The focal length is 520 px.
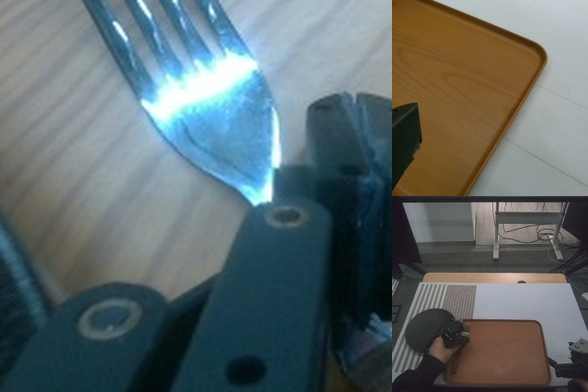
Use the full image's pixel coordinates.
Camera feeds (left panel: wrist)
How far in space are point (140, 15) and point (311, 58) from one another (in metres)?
0.035

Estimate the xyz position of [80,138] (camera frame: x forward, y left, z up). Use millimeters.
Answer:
(110, 22, 11)

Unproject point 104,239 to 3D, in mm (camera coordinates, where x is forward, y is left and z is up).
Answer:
(108, 17, -8)

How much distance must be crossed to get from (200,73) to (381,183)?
46mm

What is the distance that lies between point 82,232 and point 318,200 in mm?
49

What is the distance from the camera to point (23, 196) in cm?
11.0

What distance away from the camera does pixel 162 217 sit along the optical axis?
0.107 meters

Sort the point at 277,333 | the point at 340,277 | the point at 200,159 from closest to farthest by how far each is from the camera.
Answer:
the point at 277,333 < the point at 340,277 < the point at 200,159

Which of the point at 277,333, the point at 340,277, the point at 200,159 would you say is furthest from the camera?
the point at 200,159

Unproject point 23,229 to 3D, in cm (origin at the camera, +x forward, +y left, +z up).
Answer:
(10.9, 3.2, -0.6)

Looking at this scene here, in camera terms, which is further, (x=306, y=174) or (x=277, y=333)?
(x=306, y=174)

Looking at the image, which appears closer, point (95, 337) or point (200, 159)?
point (95, 337)

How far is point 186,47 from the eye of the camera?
0.109 m

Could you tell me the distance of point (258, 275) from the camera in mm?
67

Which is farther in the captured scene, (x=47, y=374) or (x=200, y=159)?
(x=200, y=159)

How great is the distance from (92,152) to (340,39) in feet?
0.182

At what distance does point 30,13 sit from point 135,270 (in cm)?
5.5

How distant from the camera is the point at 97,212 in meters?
0.108

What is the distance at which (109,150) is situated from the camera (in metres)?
0.109

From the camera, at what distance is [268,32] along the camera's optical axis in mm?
108

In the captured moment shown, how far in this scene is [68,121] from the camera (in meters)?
0.110

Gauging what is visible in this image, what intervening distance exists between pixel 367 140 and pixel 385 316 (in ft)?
0.100

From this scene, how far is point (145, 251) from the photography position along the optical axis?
0.107 meters
